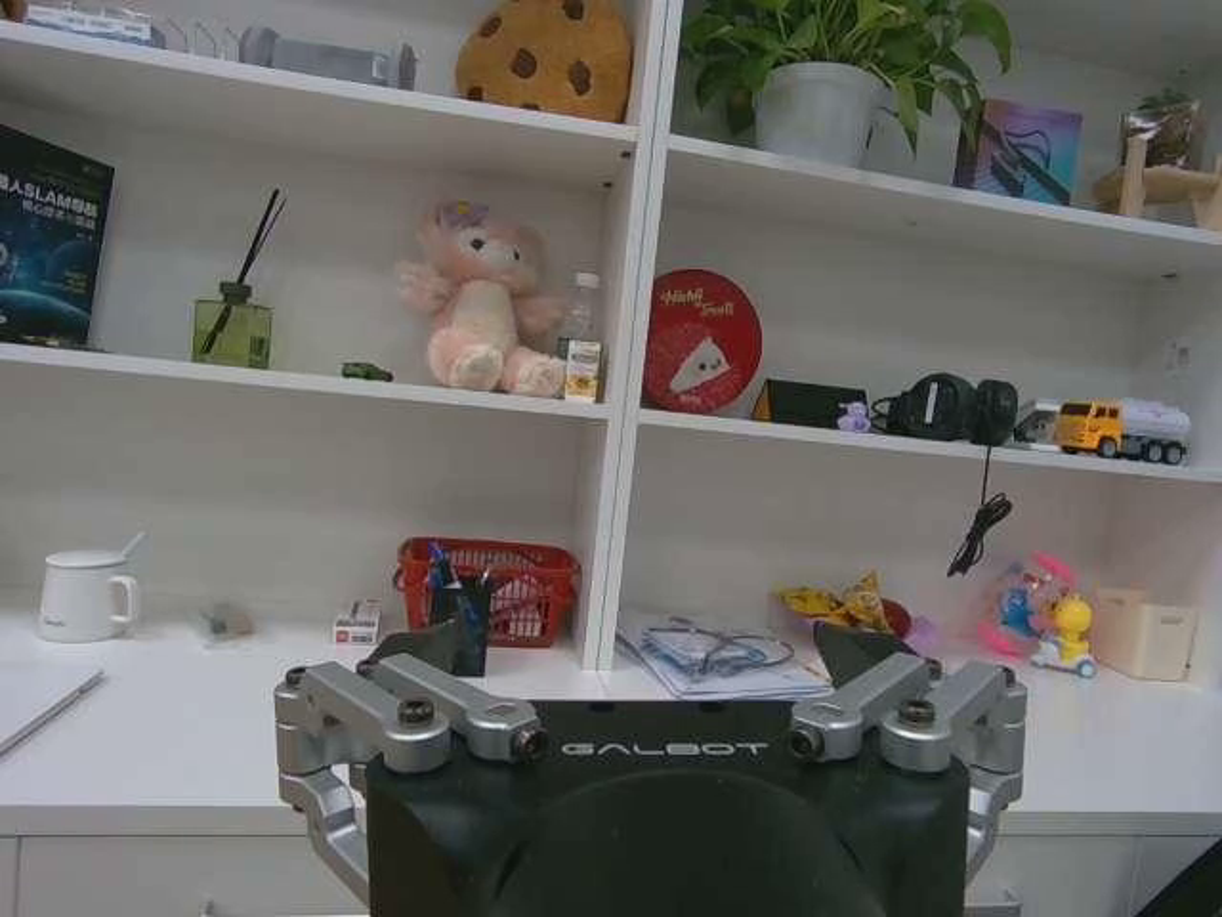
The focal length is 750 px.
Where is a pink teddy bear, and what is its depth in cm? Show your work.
Pixel: (478, 285)
Opposite edges: (403, 297), (559, 301)
Apparent size = √((559 - 403)² + (301 - 297)²) = 156 px
True size ≈ 20.2 cm
Depth = focal length · true size / apparent size = 750 · 20.2 / 156 = 97.1 cm
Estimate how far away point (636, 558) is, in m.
1.145
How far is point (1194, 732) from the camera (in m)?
0.918
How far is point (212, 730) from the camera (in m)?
0.661
